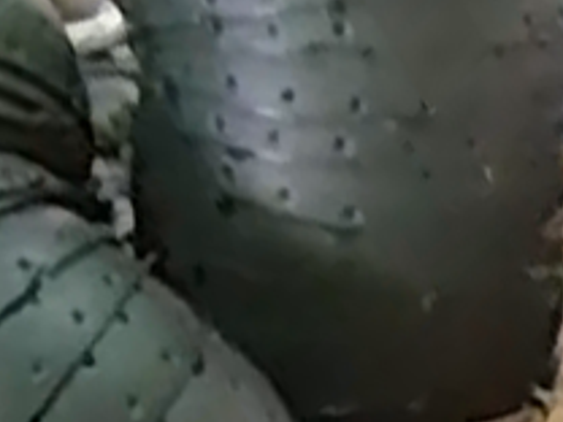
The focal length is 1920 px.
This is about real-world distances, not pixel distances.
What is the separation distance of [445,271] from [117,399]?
18.1 centimetres

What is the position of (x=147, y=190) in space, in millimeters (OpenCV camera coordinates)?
(-62, -10, 901)

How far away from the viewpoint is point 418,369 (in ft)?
2.82

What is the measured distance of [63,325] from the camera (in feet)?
2.40

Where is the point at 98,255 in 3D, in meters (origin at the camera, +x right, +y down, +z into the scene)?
(-0.074, 0.018, 0.793)

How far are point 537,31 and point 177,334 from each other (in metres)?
0.21

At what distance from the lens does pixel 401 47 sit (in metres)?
0.79

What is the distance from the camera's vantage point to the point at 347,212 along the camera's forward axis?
0.81 metres

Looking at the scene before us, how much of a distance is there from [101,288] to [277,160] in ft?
0.37

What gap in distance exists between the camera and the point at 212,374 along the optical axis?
0.76 m

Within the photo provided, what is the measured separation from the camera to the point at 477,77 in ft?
2.65

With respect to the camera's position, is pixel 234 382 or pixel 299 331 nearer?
pixel 234 382

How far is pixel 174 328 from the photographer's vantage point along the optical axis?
766mm

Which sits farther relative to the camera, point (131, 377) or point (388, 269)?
point (388, 269)

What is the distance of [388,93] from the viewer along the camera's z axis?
2.620ft

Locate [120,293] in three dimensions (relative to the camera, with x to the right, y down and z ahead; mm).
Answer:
(-63, 32, 765)

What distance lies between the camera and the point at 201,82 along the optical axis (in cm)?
84.4

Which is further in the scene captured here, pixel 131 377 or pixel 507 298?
pixel 507 298

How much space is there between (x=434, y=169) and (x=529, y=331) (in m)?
0.11

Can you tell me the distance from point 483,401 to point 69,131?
22.7 cm

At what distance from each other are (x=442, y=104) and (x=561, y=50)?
3.12 inches
